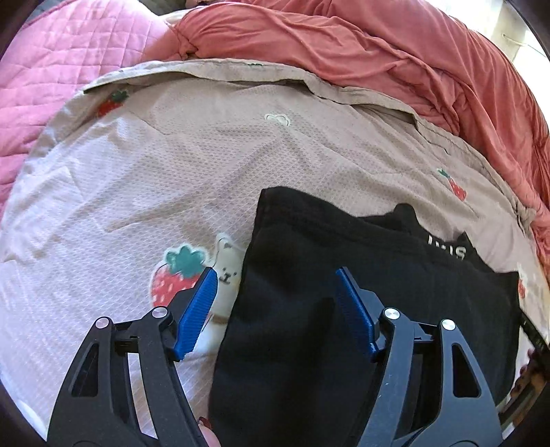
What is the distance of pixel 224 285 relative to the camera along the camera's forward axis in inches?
5.50

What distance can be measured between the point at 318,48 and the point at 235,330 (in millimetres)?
418

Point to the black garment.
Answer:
(344, 327)

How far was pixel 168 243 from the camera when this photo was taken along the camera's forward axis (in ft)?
0.484

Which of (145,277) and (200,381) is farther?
(145,277)

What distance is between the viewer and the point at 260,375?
0.317 ft

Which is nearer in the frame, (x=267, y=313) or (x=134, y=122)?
(x=267, y=313)

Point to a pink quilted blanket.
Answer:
(62, 58)

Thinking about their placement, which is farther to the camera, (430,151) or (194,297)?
(430,151)

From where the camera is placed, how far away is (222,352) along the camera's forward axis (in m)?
0.103

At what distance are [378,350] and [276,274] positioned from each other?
3.22 inches

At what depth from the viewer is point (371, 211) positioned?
19.5cm

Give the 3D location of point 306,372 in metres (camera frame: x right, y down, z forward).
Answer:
(0.018, 0.088, 0.099)

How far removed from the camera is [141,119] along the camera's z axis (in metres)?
0.204

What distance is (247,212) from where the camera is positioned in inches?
6.75

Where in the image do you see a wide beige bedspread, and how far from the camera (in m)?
[193,172], 0.182 m

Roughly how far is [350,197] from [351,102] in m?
0.225

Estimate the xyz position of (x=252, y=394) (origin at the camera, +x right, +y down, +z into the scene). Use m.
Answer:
(-0.012, 0.098, 0.088)

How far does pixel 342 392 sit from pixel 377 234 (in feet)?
0.391

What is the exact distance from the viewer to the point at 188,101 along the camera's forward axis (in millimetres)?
232
